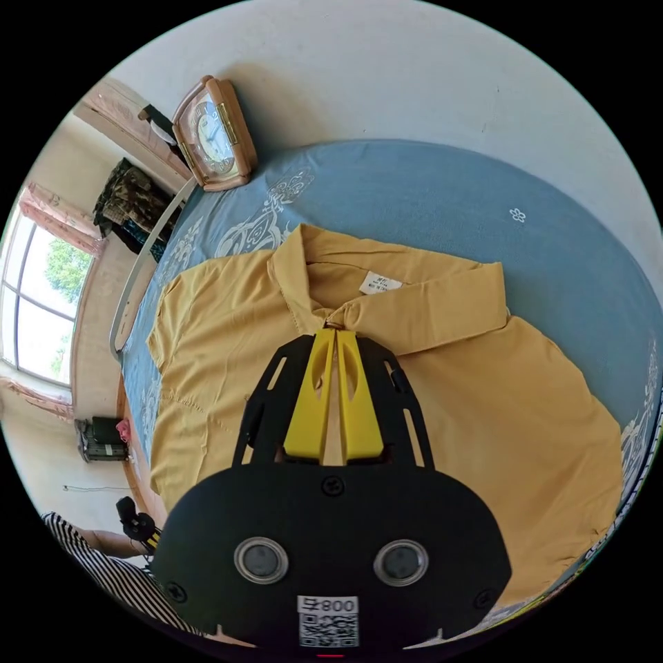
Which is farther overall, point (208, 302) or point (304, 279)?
point (208, 302)

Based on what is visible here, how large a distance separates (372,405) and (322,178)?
0.384 m

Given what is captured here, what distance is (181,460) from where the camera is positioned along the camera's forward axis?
27.3 centimetres

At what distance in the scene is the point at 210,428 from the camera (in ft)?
0.838

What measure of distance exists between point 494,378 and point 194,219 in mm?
876

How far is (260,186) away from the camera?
373 mm

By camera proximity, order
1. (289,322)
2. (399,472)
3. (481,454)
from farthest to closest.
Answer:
(289,322) > (481,454) > (399,472)

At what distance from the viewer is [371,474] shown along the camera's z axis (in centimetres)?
4.7

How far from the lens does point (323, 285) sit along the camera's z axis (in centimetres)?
21.9

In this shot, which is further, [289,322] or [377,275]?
[289,322]

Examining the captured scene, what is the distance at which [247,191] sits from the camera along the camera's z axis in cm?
39.4

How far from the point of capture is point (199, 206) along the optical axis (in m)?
0.530

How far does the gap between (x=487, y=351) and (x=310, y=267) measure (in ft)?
0.694

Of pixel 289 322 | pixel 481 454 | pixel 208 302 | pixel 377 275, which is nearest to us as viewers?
pixel 481 454

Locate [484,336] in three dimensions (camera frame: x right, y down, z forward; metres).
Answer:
(0.138, 0.001, 0.146)

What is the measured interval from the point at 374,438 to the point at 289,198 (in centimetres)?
39.6

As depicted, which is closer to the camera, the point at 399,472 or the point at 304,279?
the point at 399,472

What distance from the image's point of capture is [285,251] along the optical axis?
8.84 inches

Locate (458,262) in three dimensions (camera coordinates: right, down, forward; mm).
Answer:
(128, -74, 167)

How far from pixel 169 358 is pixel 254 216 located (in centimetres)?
35.8

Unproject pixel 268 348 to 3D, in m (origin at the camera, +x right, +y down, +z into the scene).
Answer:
(-0.084, 0.017, 0.239)

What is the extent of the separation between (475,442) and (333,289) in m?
0.211

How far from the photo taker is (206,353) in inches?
11.40
